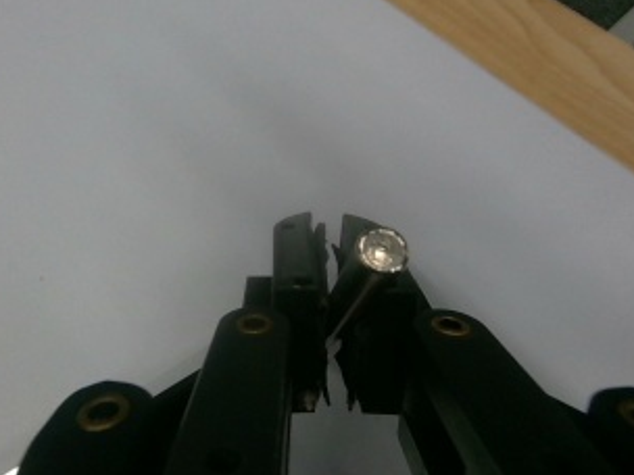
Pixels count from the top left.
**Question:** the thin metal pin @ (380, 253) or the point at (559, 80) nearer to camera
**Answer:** The thin metal pin @ (380, 253).

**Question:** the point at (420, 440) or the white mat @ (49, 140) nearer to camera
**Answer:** The point at (420, 440).

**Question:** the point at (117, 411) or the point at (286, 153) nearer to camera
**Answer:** The point at (117, 411).

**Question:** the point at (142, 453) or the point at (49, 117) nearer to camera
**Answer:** The point at (142, 453).

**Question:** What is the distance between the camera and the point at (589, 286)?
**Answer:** 138 mm.

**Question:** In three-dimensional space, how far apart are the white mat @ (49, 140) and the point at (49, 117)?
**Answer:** 9 mm.

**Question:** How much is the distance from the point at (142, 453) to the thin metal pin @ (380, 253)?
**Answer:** 45 mm.

